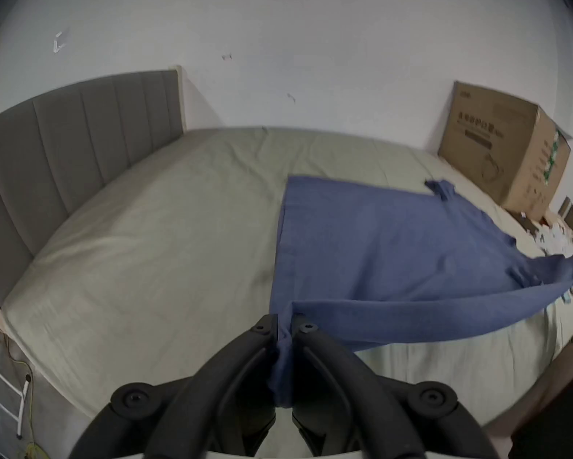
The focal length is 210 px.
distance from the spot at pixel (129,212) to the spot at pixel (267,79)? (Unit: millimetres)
I'd say 888 mm.
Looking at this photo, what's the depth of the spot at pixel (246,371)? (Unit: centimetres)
The depth is 6.2 cm.
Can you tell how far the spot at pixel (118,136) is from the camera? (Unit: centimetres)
49.1 cm, roughly.
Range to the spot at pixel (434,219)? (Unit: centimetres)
About 38.9 cm.
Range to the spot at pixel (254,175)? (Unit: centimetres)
50.2 cm from the camera.
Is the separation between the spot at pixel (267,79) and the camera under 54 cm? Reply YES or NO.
NO
